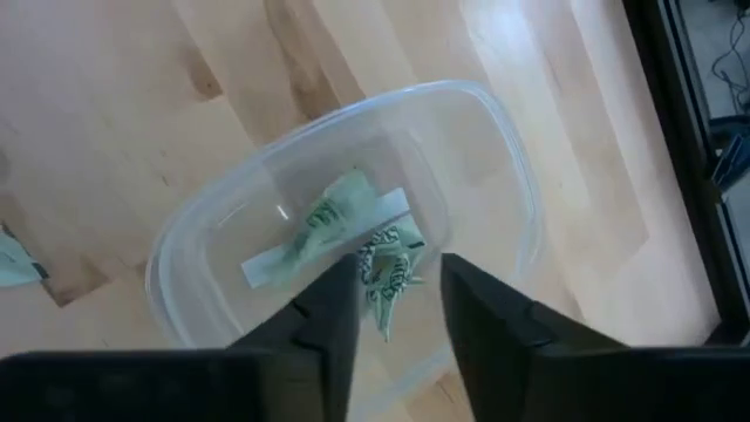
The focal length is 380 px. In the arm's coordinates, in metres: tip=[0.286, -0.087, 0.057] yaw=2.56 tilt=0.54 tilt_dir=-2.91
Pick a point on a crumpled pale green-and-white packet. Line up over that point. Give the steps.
Crumpled pale green-and-white packet: pixel (389, 272)
Going straight down, the gripper lands at: (336, 253)
Gap right in the image ≈ 0.019 m
Gap up in the image ≈ -0.008 m
Image right, in the arm's axes = (cos(yaw), sin(yaw)) = (cos(2.56), sin(2.56)) = (-0.836, 0.549)
Image up, in the arm's axes = (-sin(yaw), cos(yaw)) = (-0.549, -0.836)
Move = gap right × image right + gap up × image up = 0.019 × (-0.836, 0.549) + (-0.008) × (-0.549, -0.836) = (-0.011, 0.017) m
Goal = tip + move = (0.286, -0.087) + (-0.011, 0.017) = (0.275, -0.070) m
Length of the move = √((-0.011)² + 0.017²) = 0.02025 m
Lined up to begin with (within 0.02 m)? 0.02025 ≥ 0.02, so no
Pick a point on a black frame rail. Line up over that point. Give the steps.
Black frame rail: pixel (691, 129)
Going straight down, the gripper lands at: (336, 253)
Gap right in the image ≈ 0.262 m
Gap up in the image ≈ 0.081 m
Image right, in the arm's axes = (cos(yaw), sin(yaw)) = (cos(2.56), sin(2.56)) = (-0.836, 0.549)
Image up, in the arm's axes = (-sin(yaw), cos(yaw)) = (-0.549, -0.836)
Move = gap right × image right + gap up × image up = 0.262 × (-0.836, 0.549) + 0.081 × (-0.549, -0.836) = (-0.264, 0.076) m
Goal = tip + move = (0.286, -0.087) + (-0.264, 0.076) = (0.022, -0.011) m
Length of the move = √((-0.264)² + 0.076²) = 0.275 m
Lined up to begin with (within 0.02 m)? 0.275 ≥ 0.02, so no
